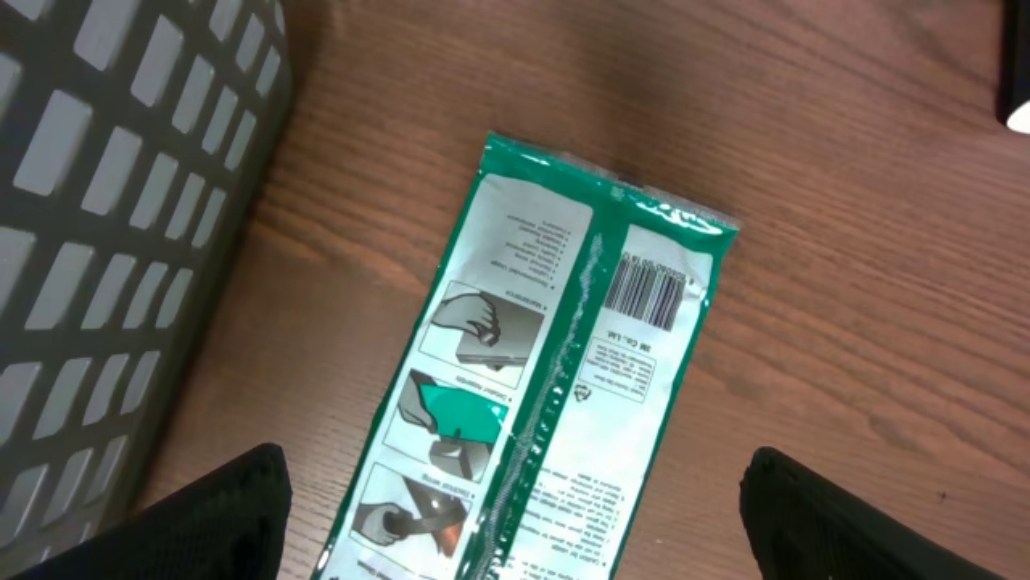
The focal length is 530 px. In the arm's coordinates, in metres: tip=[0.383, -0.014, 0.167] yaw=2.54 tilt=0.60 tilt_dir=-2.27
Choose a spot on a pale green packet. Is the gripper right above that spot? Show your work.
Pale green packet: pixel (520, 421)
Spot straight below the gripper: (492, 404)
Gap right in the picture: about 0.014 m
Gap up in the picture: about -0.008 m
Picture right, in the arm's axes = (cos(yaw), sin(yaw)) = (cos(2.54), sin(2.54)) = (-0.824, 0.566)
Picture up, in the arm's axes = (-sin(yaw), cos(yaw)) = (-0.566, -0.824)
Move = gap right * picture right + gap up * picture up = 0.014 * (-0.824, 0.566) + (-0.008) * (-0.566, -0.824) = (-0.007, 0.015) m
Target = tip + move = (0.383, -0.014) + (-0.007, 0.015) = (0.376, 0.001) m
Distance to move = sqrt((-0.007)^2 + 0.015^2) = 0.017 m
Lined up (within 0.02 m)? 0.017 < 0.02, so yes
